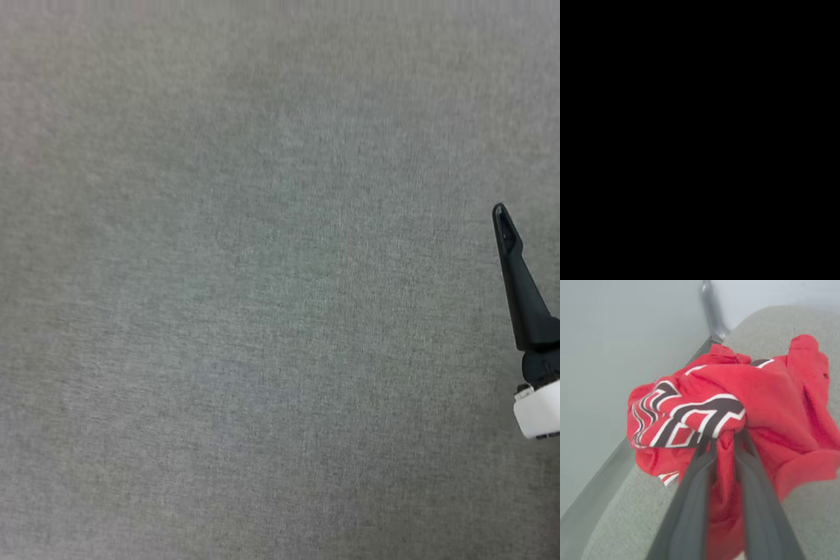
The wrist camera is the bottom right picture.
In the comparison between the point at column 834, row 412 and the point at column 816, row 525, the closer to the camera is the point at column 816, row 525.
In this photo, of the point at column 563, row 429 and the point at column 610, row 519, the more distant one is the point at column 563, row 429.
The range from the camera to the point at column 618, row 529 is 24 cm.
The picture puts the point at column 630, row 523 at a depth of 24 cm.
